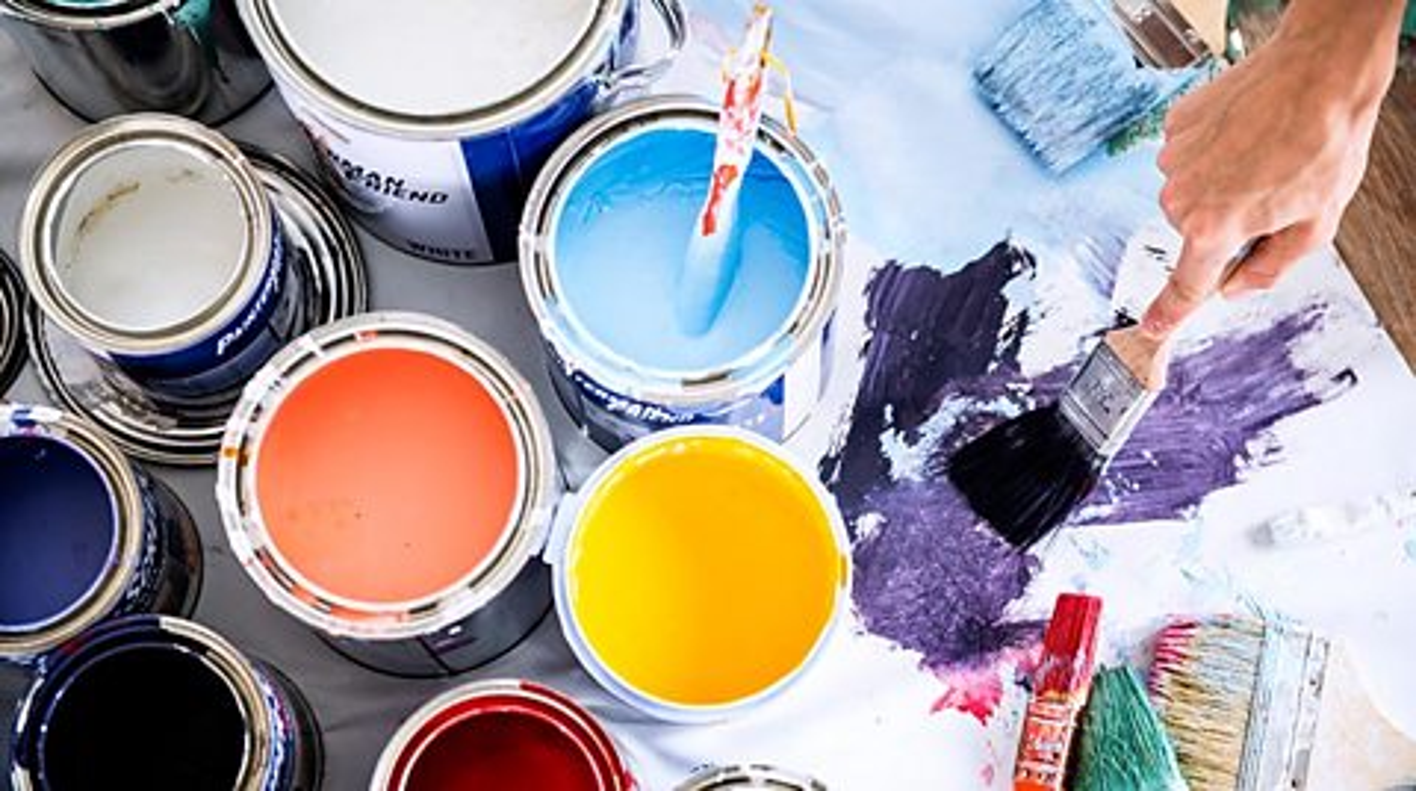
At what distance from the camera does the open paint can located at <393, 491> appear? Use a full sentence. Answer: The distance from the camera to the open paint can located at <393, 491> is 43.0 in.
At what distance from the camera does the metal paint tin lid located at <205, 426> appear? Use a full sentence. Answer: The distance from the camera to the metal paint tin lid located at <205, 426> is 45.1 in.
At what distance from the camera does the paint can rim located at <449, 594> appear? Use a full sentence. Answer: The distance from the camera to the paint can rim located at <449, 594> is 41.8 in.
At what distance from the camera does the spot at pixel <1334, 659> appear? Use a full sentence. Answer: The distance from the camera to the spot at pixel <1334, 659> is 44.6 in.
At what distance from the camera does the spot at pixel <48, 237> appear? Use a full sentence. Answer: The distance from the camera to the spot at pixel <48, 237> is 43.2 in.
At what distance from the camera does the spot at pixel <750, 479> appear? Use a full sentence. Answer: The distance from the camera to the spot at pixel <750, 479> is 43.3 in.
